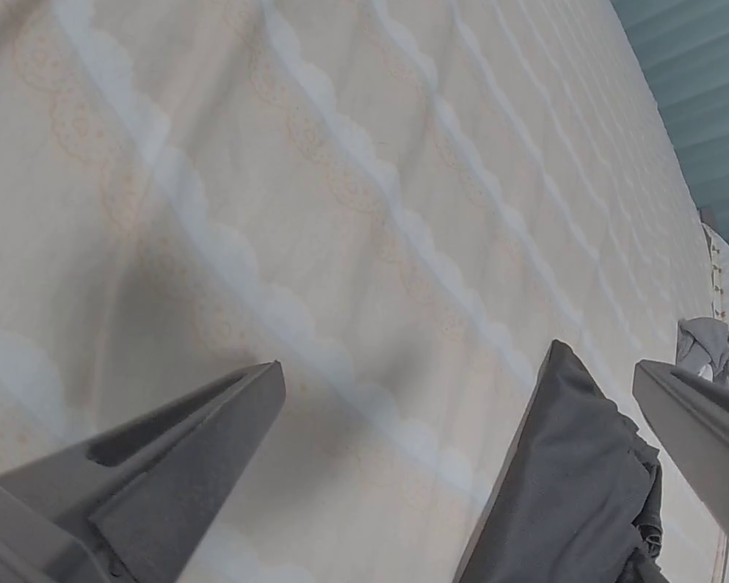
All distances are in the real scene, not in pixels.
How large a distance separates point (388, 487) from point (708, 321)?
0.684m

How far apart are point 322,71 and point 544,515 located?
27.7 centimetres

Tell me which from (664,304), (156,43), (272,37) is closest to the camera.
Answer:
(156,43)

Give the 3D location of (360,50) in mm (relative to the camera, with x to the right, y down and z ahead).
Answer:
(-7, -121, 170)

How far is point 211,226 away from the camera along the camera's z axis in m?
0.130

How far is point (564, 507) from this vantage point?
225mm

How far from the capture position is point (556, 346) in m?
0.251

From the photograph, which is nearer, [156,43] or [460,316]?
[156,43]

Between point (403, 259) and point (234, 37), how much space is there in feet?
0.404

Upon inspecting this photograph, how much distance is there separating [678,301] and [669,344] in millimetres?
149

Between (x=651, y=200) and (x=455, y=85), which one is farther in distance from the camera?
(x=651, y=200)

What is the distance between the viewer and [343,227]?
0.162m

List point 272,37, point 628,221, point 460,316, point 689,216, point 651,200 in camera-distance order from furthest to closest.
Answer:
point 689,216
point 651,200
point 628,221
point 460,316
point 272,37

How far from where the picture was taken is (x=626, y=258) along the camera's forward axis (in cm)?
38.5

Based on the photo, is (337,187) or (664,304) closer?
(337,187)

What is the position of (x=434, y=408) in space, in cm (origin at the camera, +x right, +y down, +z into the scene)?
(3.2, 5.7, 18.5)

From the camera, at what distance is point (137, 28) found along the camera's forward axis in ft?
0.358

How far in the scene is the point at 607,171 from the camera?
1.258 ft

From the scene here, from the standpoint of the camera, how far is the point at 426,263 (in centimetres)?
19.1

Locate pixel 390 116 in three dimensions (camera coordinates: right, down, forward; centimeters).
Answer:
(1.1, -8.8, 18.0)

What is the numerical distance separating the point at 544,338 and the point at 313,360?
172mm

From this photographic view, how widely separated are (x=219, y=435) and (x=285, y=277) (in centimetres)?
7.3

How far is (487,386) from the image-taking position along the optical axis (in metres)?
0.210
